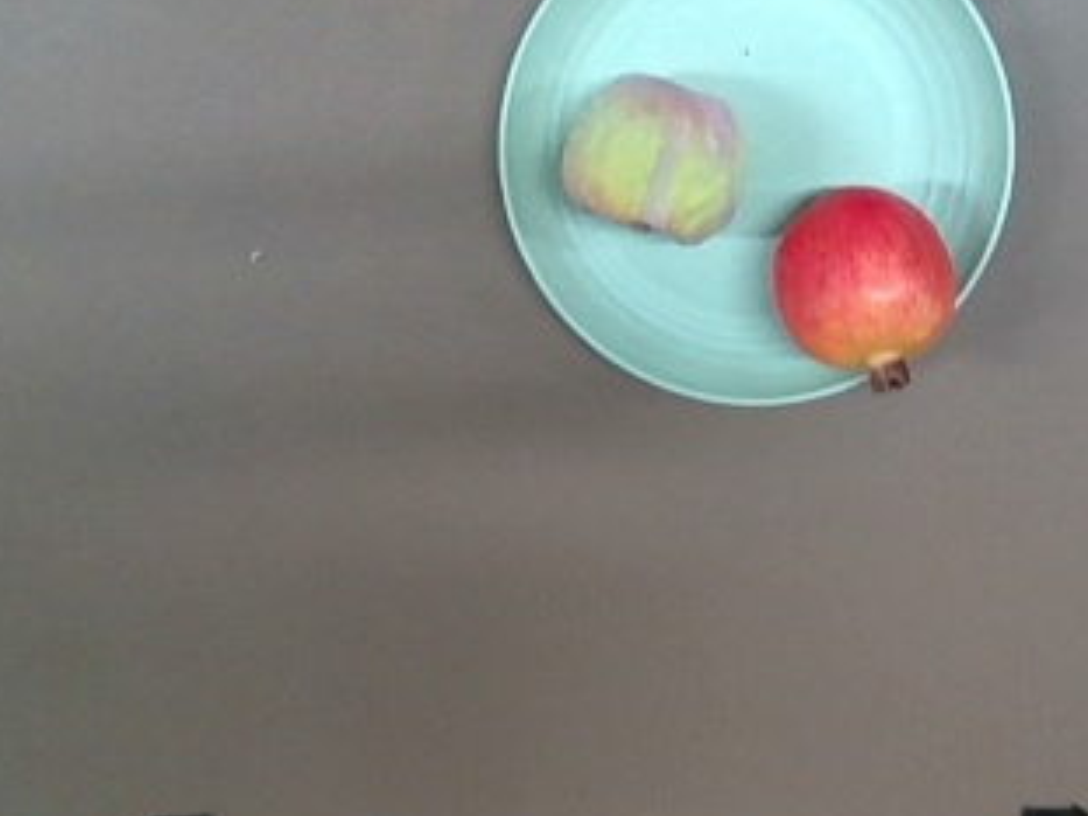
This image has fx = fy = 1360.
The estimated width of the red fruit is 3 inches.
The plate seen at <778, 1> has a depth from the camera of 24 inches.
